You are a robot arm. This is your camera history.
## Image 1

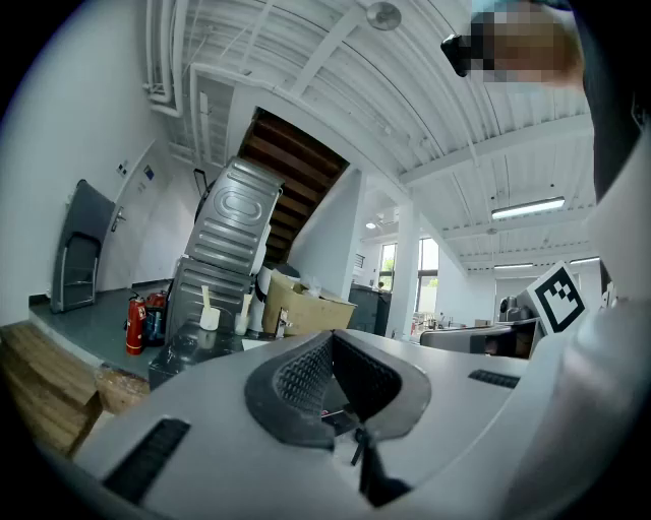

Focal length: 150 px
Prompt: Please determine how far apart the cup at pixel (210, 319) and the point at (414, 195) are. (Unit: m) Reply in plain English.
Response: My estimate is 2.69 metres.

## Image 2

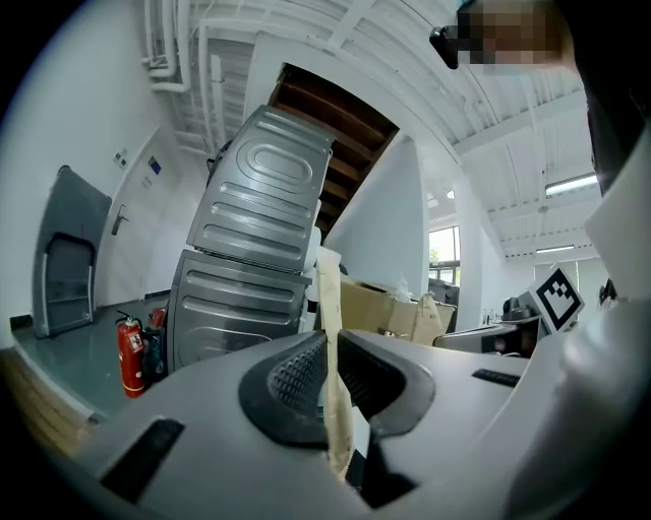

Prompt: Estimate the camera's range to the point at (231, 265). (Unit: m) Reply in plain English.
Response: It's roughly 0.51 metres from the lens.

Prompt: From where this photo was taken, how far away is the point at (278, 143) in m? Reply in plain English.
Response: It's 0.62 metres away.

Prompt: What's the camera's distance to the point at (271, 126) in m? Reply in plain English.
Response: Its depth is about 0.61 metres.

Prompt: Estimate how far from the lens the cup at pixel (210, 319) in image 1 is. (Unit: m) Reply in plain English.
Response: Its depth is about 0.59 metres.

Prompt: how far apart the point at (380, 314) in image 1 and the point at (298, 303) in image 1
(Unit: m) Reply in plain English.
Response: Around 1.38 metres.

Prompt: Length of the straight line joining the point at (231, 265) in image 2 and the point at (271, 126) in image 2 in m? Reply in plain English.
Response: It comes to 0.70 metres.

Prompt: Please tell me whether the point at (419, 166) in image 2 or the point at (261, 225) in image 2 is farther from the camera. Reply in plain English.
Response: The point at (419, 166) in image 2.

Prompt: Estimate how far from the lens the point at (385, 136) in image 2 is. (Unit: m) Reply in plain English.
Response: Around 1.34 metres.

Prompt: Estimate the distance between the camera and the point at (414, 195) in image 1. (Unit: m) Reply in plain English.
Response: Looks like 2.07 metres.

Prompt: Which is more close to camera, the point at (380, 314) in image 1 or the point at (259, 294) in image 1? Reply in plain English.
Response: The point at (259, 294) in image 1 is closer.

